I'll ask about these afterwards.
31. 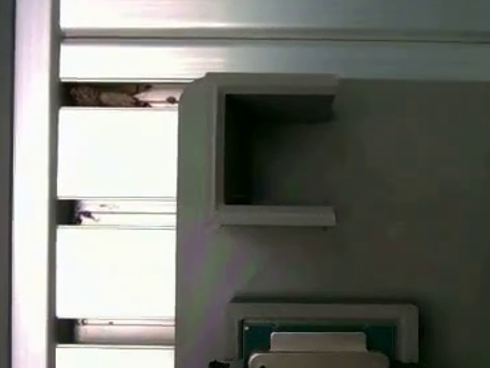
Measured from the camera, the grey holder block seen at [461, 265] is 6.4 inches away.
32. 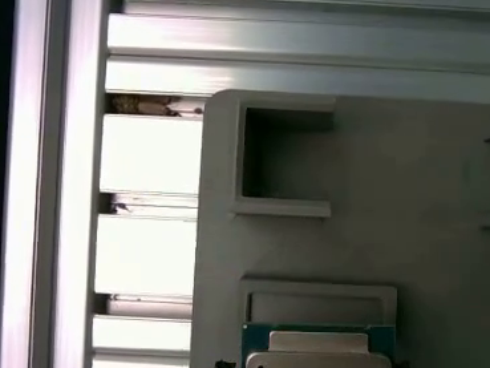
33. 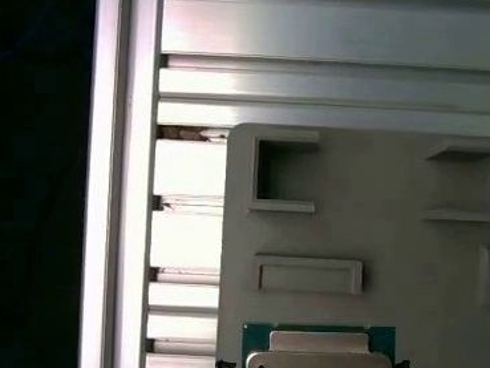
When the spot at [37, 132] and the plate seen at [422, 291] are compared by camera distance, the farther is the spot at [37, 132].
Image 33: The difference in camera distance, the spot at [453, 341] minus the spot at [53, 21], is -36.3 inches.
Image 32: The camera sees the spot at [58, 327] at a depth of 8.3 inches.
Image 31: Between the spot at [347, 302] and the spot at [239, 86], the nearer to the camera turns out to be the spot at [239, 86].
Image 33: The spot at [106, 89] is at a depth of 11.9 inches.
